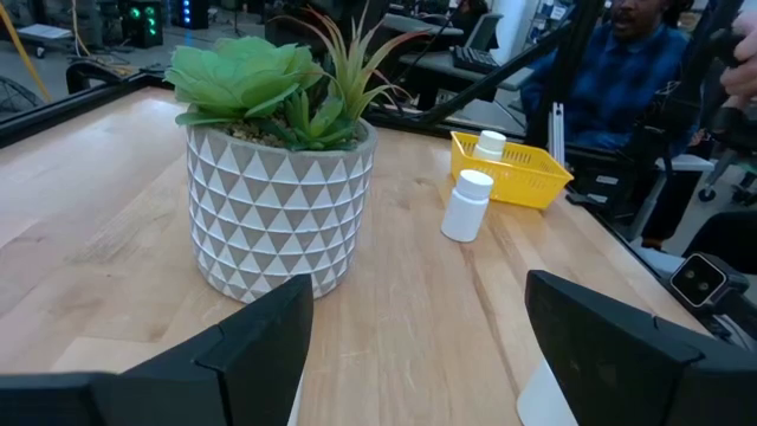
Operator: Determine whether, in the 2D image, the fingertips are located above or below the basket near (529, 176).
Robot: below
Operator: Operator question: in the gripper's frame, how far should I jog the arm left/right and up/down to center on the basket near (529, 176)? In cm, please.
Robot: 17.9 centimeters right, 6.5 centimeters down
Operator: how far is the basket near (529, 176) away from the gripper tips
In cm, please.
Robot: 43.2 centimeters
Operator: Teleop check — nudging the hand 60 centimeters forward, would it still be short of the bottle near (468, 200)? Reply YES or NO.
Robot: NO
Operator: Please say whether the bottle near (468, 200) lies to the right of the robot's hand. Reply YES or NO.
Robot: YES
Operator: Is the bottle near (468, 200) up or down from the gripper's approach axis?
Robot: down
